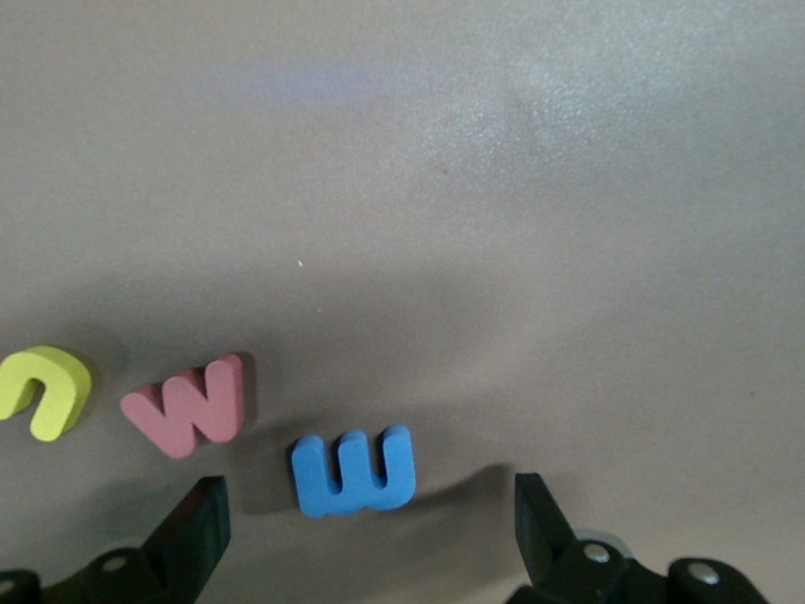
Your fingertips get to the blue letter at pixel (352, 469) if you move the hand 5 mm left, 12 mm up and 16 mm back.
